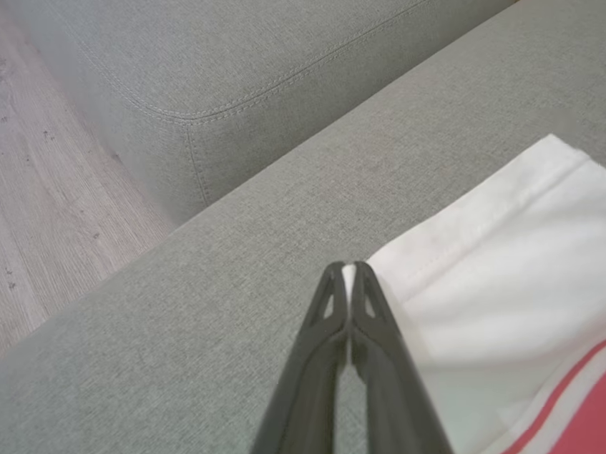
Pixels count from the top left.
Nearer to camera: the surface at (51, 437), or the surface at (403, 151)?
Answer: The surface at (51, 437), I think.
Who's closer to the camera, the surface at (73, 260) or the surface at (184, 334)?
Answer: Going with the surface at (184, 334).
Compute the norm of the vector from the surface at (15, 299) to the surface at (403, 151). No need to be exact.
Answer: My estimate is 73 centimeters.
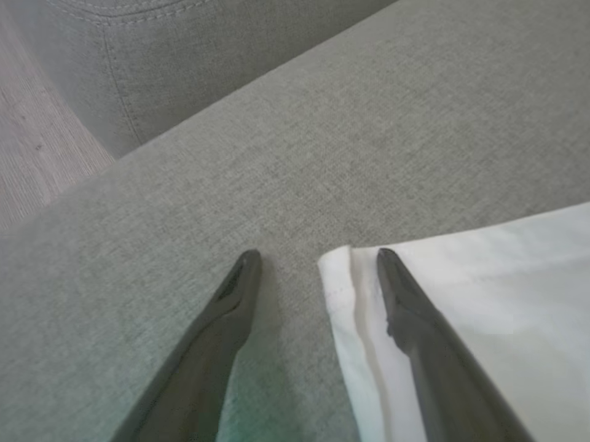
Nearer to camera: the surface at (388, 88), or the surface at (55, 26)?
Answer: The surface at (388, 88), I think.
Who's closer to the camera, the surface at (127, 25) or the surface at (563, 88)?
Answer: Going with the surface at (563, 88).
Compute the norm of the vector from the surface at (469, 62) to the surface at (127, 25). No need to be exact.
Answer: My estimate is 20 centimeters.
